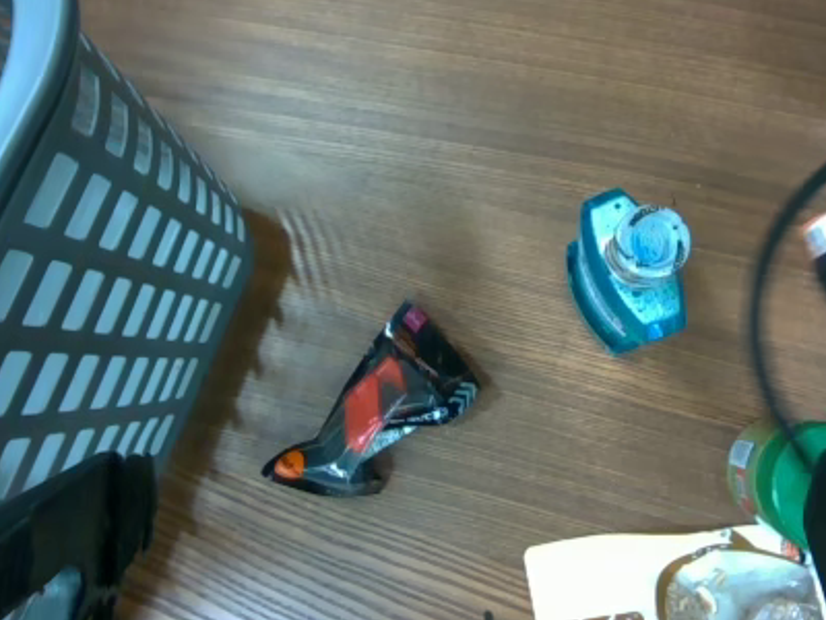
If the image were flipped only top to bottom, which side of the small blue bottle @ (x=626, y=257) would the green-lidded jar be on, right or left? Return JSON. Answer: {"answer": "right"}
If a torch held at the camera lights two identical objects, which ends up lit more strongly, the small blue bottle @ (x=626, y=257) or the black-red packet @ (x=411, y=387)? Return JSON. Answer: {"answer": "the small blue bottle"}
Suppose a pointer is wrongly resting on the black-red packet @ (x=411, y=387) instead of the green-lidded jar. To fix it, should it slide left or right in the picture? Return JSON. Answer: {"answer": "right"}
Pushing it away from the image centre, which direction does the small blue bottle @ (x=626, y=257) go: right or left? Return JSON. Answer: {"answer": "right"}
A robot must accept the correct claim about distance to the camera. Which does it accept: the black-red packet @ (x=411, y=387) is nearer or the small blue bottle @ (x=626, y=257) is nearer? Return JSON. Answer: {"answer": "the small blue bottle is nearer"}
